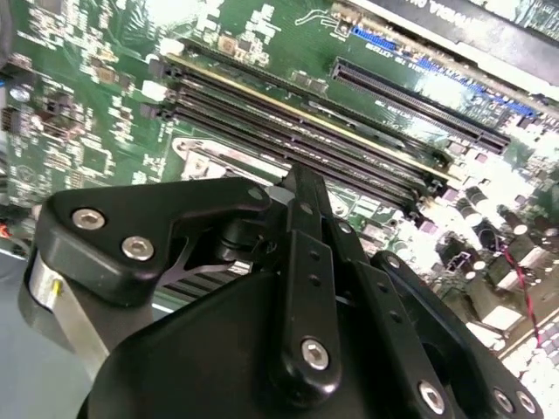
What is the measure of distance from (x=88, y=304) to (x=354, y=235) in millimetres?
88

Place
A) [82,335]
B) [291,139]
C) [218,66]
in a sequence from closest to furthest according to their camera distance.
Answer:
[82,335], [218,66], [291,139]

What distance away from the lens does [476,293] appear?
8.16 inches

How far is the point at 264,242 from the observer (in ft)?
0.37

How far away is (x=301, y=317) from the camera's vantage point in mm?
71

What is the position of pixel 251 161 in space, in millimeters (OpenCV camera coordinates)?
(-15, -24, 188)

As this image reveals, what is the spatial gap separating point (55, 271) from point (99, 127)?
139mm

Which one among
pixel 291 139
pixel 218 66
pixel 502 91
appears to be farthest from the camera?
pixel 291 139

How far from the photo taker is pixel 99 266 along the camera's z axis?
2.67 inches

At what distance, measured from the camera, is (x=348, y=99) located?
16.8 centimetres

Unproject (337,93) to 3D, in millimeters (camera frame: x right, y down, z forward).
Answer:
(29, -55, 167)

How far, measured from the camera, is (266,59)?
0.532 ft

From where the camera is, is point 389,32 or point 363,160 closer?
point 389,32

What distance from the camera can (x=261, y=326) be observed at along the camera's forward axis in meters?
0.07

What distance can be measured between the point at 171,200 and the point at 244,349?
4.4 centimetres

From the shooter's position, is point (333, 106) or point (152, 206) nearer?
point (152, 206)

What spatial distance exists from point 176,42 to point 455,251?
0.18 meters

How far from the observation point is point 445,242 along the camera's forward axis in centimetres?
20.4

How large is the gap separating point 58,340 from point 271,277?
0.05 m

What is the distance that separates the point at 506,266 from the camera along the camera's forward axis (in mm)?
196

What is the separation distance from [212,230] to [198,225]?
0.46 inches

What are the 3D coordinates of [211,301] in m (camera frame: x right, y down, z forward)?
(-0.014, 0.021, 0.075)

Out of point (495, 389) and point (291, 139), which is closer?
point (495, 389)
